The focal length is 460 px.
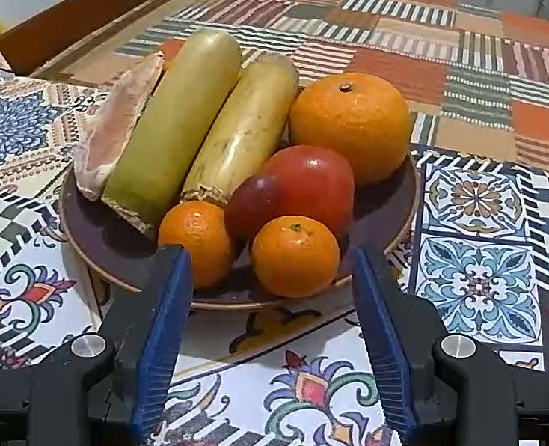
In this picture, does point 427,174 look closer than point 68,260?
No

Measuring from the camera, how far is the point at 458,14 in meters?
1.017

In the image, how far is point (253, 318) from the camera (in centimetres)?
20.8

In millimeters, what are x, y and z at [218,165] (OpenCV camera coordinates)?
(-26, -26, 210)

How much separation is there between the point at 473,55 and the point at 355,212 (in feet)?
2.543

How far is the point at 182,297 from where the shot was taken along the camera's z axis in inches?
4.07

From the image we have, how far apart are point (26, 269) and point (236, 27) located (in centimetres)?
85.8

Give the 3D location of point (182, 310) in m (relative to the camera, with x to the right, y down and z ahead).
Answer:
(-0.020, 0.020, 0.103)

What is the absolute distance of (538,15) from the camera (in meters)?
1.425

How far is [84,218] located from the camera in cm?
22.6

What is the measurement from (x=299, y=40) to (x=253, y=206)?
0.792 m

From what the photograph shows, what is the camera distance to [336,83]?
23.2 cm

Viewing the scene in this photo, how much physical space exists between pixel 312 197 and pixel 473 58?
802mm

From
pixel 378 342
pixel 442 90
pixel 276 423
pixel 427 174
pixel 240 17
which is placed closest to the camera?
pixel 378 342

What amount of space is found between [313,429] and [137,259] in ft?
0.363

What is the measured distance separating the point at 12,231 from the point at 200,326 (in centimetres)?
13.5

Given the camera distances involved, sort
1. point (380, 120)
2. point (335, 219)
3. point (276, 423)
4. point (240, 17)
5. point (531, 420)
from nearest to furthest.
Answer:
point (531, 420), point (276, 423), point (335, 219), point (380, 120), point (240, 17)

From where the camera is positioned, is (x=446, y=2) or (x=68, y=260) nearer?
(x=68, y=260)

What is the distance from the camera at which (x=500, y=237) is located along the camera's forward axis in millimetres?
238

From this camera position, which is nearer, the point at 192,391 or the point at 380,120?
the point at 192,391

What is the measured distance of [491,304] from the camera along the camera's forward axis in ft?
0.672

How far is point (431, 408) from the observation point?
0.075m

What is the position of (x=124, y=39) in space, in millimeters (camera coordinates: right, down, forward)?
(-333, -396, 923)
